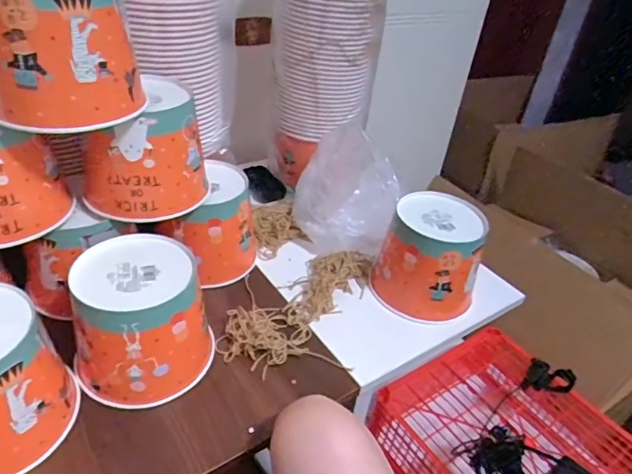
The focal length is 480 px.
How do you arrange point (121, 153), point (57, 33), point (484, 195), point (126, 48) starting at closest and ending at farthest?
1. point (57, 33)
2. point (126, 48)
3. point (121, 153)
4. point (484, 195)

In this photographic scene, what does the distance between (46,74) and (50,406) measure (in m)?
0.324

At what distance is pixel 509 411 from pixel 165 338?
2.406ft

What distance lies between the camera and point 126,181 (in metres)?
0.570

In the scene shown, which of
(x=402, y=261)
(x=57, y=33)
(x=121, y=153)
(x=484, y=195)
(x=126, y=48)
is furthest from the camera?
(x=484, y=195)

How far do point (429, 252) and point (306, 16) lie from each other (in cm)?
42.0

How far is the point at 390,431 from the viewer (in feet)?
3.077

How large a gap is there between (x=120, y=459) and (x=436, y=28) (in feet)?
4.426

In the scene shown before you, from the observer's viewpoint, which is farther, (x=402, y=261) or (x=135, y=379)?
(x=402, y=261)

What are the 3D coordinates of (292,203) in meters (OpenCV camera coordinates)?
(-0.041, -0.057, 0.825)

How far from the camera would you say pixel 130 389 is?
1.747 feet

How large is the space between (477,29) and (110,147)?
3.444 ft

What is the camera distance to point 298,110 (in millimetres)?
842

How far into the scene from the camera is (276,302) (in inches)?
27.75

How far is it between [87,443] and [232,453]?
15.3cm

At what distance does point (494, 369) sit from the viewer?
1.104m

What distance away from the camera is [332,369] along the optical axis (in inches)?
23.88

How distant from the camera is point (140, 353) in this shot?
1.653 feet

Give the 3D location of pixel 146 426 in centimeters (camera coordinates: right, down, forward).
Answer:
(-18.6, 20.7, 52.4)

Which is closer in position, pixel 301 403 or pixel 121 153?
pixel 301 403

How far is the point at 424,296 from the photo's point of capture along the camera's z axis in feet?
2.279

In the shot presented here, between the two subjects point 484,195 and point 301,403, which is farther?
point 484,195

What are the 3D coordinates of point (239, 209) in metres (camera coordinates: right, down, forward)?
(-0.110, -0.040, 0.685)
